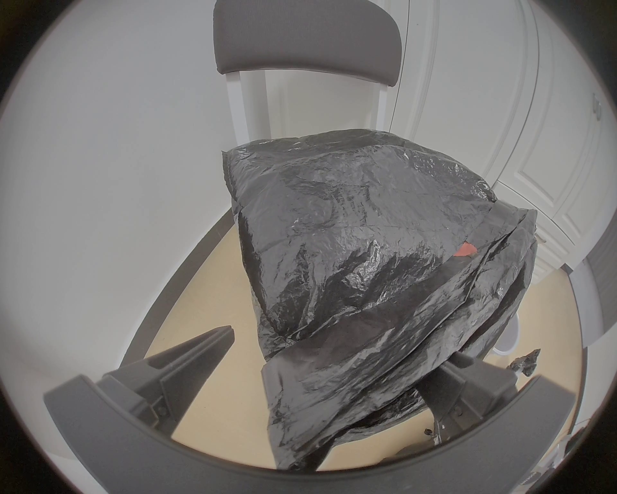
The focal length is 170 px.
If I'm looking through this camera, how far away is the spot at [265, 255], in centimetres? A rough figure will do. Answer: 11 centimetres
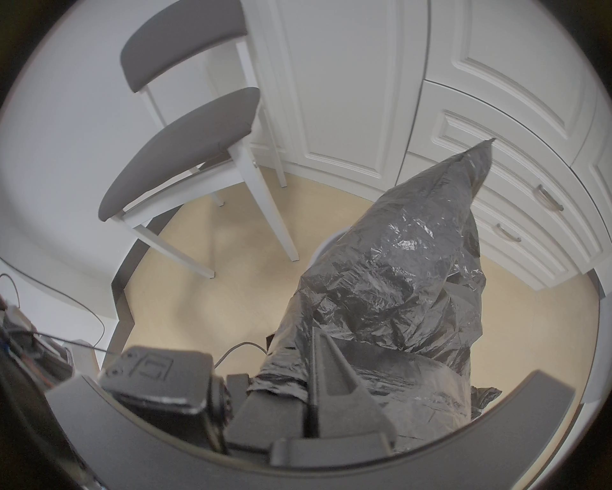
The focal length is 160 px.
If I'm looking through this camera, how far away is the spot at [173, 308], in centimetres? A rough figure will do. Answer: 54 centimetres
